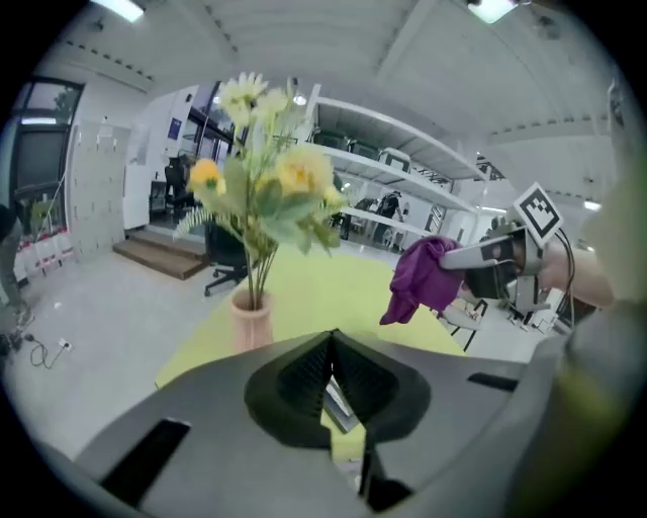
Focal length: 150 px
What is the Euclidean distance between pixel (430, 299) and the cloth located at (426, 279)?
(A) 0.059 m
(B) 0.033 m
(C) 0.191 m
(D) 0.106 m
B
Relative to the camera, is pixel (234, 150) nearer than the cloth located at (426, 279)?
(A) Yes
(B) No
B
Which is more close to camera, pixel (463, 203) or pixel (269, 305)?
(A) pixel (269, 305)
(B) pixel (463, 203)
A
